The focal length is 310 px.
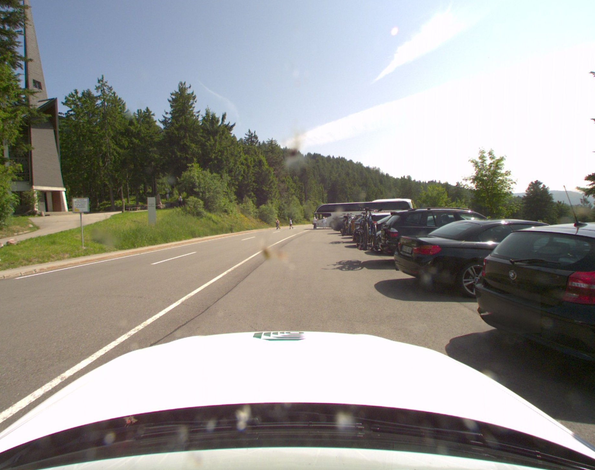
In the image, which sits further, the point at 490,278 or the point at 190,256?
the point at 190,256

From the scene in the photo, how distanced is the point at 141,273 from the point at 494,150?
1553cm

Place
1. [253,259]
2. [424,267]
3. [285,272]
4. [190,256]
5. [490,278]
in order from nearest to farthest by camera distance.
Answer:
[490,278] → [424,267] → [285,272] → [253,259] → [190,256]

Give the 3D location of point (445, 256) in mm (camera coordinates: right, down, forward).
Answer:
(2599, 360, 5837)

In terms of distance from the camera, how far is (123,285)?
7.37 m

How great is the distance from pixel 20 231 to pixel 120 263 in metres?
14.7

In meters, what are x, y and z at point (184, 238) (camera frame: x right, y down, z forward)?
(-10.38, 0.27, 27.60)

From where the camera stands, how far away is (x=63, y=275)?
362 inches

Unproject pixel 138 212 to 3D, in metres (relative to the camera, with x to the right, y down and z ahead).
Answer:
(-19.38, -2.71, 36.12)

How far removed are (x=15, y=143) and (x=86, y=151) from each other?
30.3 meters

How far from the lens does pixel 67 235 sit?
18.1 m

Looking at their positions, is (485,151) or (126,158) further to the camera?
(126,158)

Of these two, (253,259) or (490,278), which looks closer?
(490,278)

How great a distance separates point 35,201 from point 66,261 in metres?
25.4

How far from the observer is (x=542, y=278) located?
3121mm

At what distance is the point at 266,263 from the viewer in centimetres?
1026

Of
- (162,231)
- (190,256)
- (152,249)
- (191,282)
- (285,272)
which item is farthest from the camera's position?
(162,231)

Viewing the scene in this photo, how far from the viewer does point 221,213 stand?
1769 inches

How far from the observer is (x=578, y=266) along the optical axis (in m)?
2.98

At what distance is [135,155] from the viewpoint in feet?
167

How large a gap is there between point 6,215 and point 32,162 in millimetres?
17317

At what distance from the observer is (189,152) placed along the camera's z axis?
49.4 meters

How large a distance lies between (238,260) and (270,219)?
166 feet
